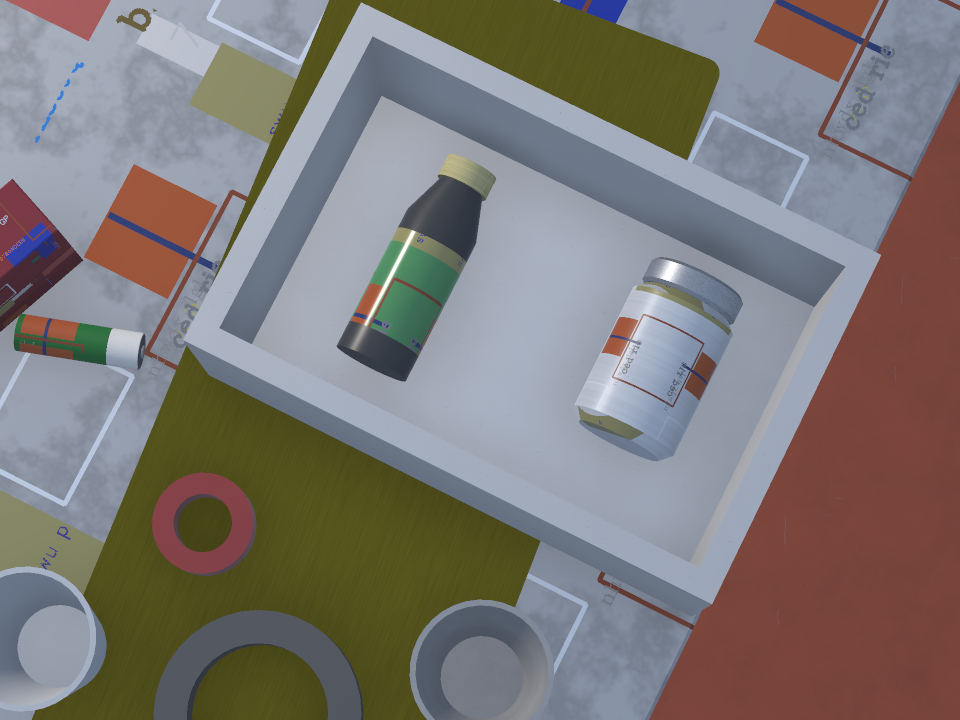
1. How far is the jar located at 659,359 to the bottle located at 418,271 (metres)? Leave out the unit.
0.14
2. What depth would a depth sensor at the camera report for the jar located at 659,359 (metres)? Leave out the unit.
1.29
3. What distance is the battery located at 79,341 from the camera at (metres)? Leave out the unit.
1.33
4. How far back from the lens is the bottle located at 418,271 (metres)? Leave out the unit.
1.31
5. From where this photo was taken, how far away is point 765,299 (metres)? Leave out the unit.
1.35
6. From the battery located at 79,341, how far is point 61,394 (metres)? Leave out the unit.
0.04
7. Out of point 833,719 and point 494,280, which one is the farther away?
point 833,719
